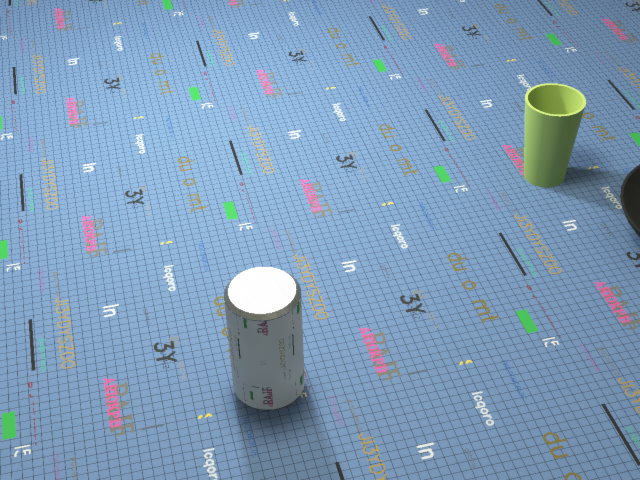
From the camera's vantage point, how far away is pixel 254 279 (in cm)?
90.6

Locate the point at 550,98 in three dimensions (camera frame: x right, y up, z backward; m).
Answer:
(0.258, 0.158, -1.177)

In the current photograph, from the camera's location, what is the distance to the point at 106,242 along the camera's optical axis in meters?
1.135

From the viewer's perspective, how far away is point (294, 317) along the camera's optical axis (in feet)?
2.925

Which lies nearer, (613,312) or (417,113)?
(613,312)

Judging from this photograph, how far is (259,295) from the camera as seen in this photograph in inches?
35.07

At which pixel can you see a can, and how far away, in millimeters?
[265, 337], 887 millimeters

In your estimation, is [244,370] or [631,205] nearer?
[244,370]

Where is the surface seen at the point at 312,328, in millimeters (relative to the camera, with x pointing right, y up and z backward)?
(-7, -87, -1031)

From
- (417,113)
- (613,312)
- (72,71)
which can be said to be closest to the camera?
(613,312)

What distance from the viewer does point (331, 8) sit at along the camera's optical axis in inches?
59.97

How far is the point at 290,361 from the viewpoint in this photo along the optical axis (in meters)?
0.919

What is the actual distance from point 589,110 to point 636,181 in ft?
0.637

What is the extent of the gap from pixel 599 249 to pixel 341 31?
0.539 meters

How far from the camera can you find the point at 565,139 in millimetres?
1145

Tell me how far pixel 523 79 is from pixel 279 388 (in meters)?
0.630

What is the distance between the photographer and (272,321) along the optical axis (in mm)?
876

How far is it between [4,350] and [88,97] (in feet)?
1.464
